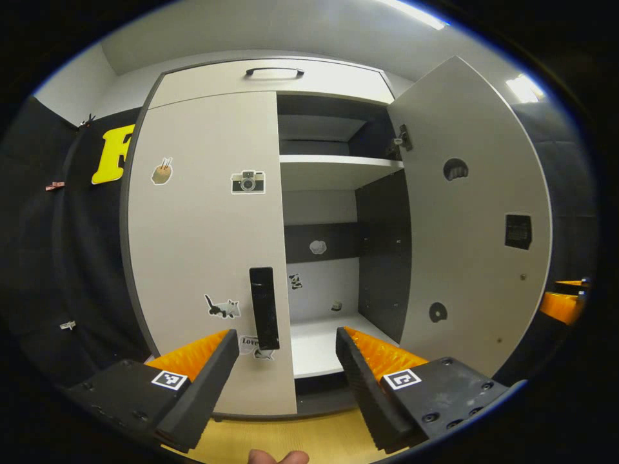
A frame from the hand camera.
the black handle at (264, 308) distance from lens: 0.251 metres
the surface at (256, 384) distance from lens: 0.288 metres
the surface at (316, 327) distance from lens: 0.551 metres
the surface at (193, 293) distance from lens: 0.263 metres
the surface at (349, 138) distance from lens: 0.588 metres
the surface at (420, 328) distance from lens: 0.314 metres
